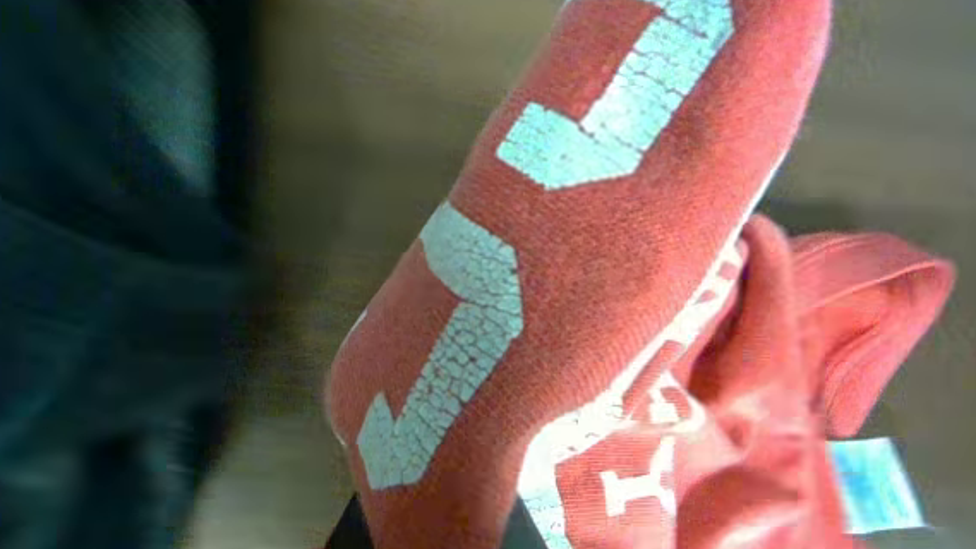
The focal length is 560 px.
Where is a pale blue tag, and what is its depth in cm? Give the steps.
Pixel: (879, 486)
Opposite edges: (867, 440), (887, 532)
Size in the image = sqrt((887 - 867)^2 + (532 - 440)^2) = 94 px
Actual size: about 4.2 cm
Depth = focal length * actual size / size in the image = 560 * 4.2 / 94 = 25.0 cm
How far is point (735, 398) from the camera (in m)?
0.18
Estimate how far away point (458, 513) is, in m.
0.07
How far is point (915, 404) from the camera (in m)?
0.24
